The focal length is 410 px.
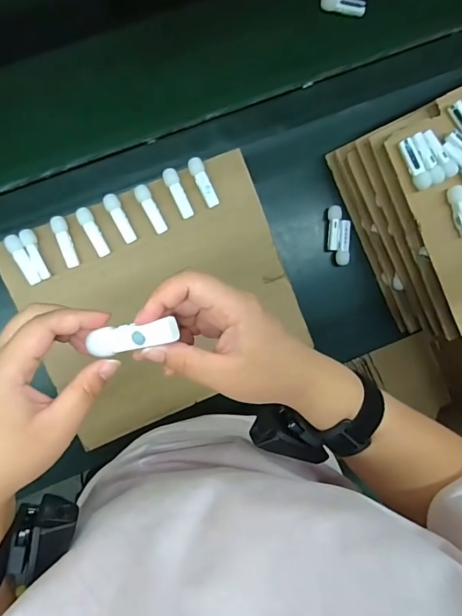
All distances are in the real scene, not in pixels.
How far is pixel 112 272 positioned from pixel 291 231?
270mm

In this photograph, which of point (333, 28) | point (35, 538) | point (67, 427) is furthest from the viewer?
point (333, 28)

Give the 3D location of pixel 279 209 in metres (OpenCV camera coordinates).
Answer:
(0.070, -0.143, 0.613)

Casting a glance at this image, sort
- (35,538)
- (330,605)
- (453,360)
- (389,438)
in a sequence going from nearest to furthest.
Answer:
1. (330,605)
2. (35,538)
3. (389,438)
4. (453,360)

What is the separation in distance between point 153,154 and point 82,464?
1.459 feet

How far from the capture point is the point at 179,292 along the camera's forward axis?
0.248 meters

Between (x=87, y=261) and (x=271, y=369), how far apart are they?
353mm

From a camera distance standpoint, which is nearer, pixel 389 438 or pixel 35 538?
pixel 35 538

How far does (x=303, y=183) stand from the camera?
620mm

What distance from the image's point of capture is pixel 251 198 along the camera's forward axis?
56.5 centimetres

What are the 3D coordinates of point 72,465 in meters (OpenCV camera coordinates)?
(-0.216, 0.215, 0.539)

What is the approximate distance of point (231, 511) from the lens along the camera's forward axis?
25.1 cm

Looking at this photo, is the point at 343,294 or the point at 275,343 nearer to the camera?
the point at 275,343

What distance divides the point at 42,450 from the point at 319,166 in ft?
1.791

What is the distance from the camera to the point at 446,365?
1.091 m

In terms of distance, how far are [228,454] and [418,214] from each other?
0.394 metres

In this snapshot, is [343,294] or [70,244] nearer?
[70,244]

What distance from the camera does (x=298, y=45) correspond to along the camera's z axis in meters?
0.585

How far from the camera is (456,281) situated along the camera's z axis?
558 millimetres

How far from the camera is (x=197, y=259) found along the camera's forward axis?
555 millimetres

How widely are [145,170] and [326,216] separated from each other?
27.2cm

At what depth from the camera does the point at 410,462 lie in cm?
31.8

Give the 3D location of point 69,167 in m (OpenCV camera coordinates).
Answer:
(-0.226, -0.195, 0.574)
